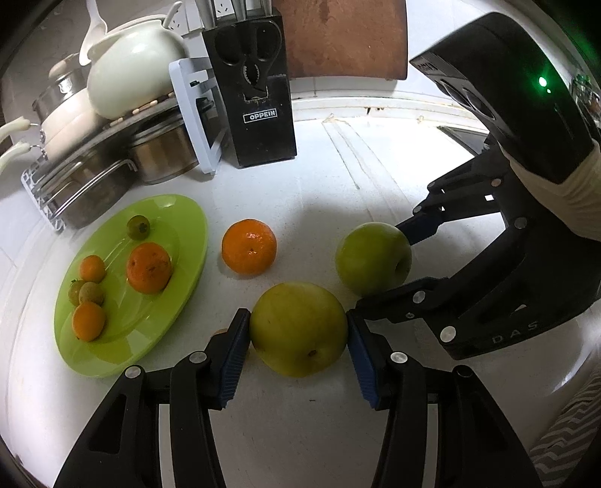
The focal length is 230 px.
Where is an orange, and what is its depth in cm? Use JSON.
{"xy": [249, 244], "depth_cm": 15.5}
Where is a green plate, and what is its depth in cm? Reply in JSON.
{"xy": [138, 319], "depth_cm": 15.2}
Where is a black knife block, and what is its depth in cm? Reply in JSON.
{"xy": [257, 97], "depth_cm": 23.2}
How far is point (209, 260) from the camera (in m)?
0.193
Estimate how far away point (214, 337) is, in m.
0.091
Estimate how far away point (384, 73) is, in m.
0.316
